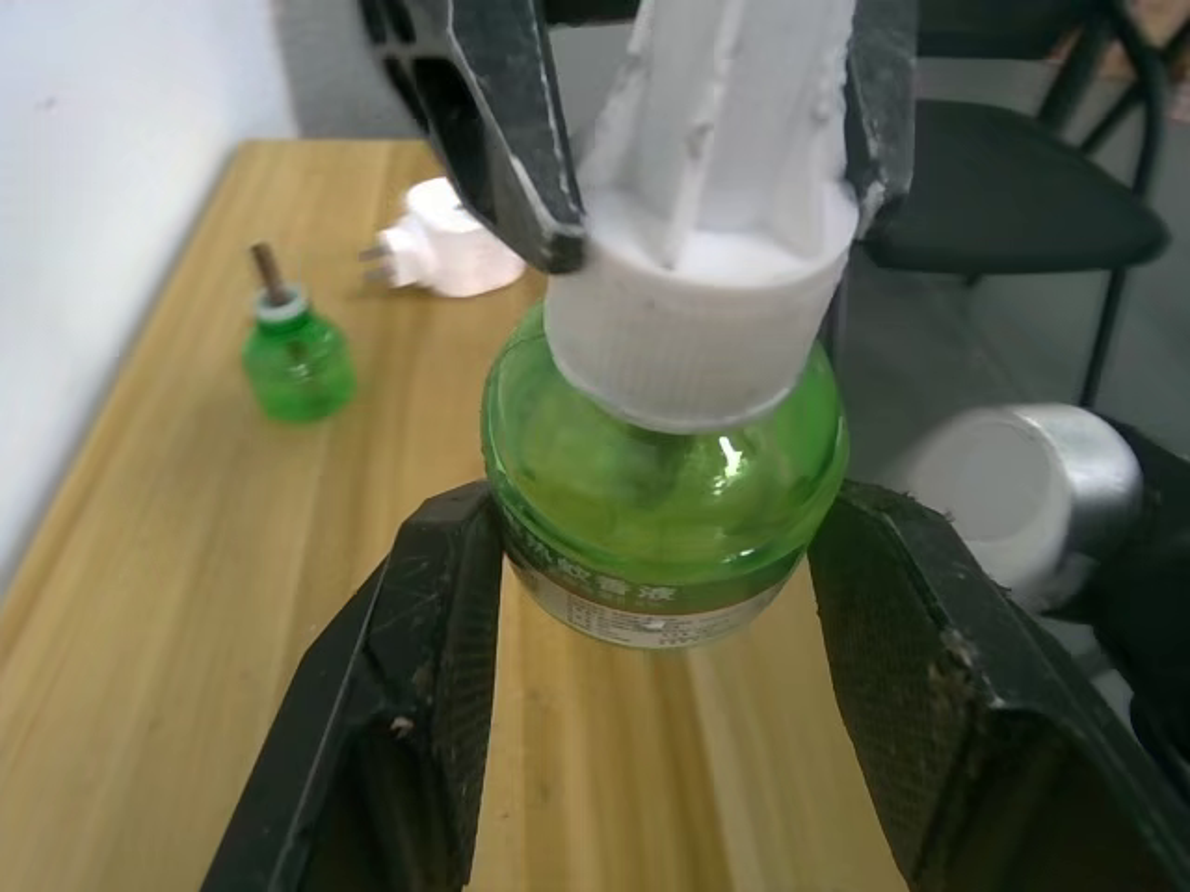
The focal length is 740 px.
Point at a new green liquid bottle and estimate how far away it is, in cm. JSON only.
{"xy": [655, 539], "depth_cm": 7.2}
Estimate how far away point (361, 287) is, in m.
0.369
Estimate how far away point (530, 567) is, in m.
0.083
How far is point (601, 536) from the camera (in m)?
0.074
